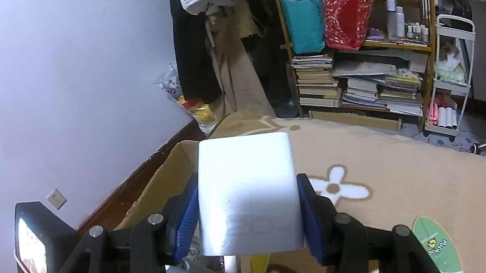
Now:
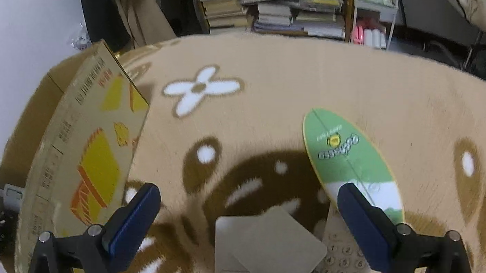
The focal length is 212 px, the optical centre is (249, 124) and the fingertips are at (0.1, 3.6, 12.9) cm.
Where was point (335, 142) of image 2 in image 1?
[432, 244]
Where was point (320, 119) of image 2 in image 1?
[424, 226]
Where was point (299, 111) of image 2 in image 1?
[410, 218]
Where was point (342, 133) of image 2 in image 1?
[437, 238]
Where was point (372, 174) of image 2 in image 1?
[451, 267]
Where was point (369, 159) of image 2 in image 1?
[451, 256]
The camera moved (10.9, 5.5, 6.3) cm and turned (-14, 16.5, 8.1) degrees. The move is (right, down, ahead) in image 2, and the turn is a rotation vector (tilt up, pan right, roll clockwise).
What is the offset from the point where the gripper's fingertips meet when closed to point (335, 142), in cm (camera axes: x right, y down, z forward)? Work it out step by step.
In image 1: (432, 244)
Lens distortion: too large to triangulate
Depth by eye ~ 17.3 cm
Right of the camera ~ 7.5 cm
Down from the camera ~ 1.6 cm
Offset = (right, down, depth) - fingertips = (7.5, 1.6, 17.3) - (0.1, 3.6, 12.9) = (7.4, -2.0, 4.4) cm
Between the fingers? no
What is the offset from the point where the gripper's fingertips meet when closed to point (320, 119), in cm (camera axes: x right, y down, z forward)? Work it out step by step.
In image 1: (424, 226)
Lens distortion: too large to triangulate
Depth by eye ~ 19.6 cm
Right of the camera ~ 6.9 cm
Down from the camera ~ -0.4 cm
Offset = (right, down, depth) - fingertips = (6.9, -0.4, 19.6) - (0.1, 3.6, 12.9) = (6.8, -4.0, 6.7) cm
Between the fingers? no
